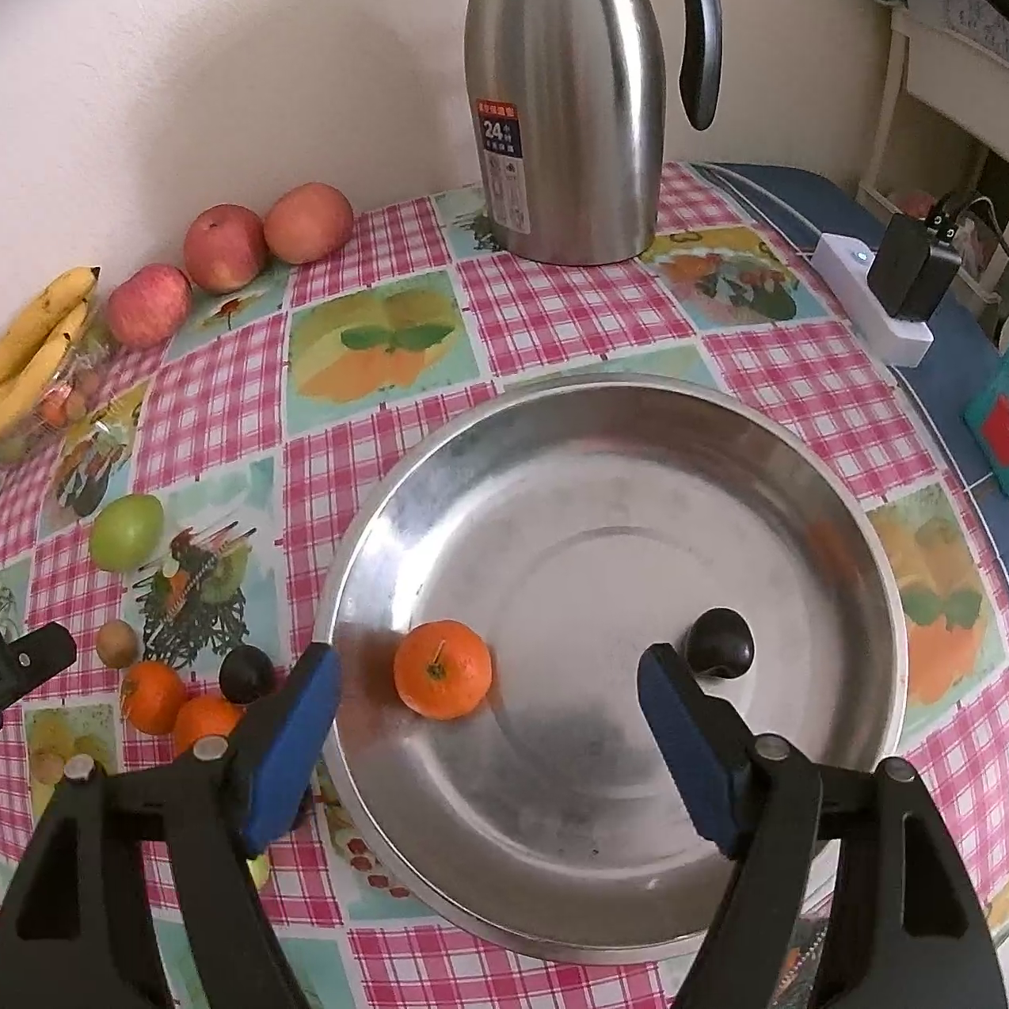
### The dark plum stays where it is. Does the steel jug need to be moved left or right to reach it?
Right.

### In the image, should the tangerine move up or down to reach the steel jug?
Up.

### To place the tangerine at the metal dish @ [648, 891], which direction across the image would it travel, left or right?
Right.

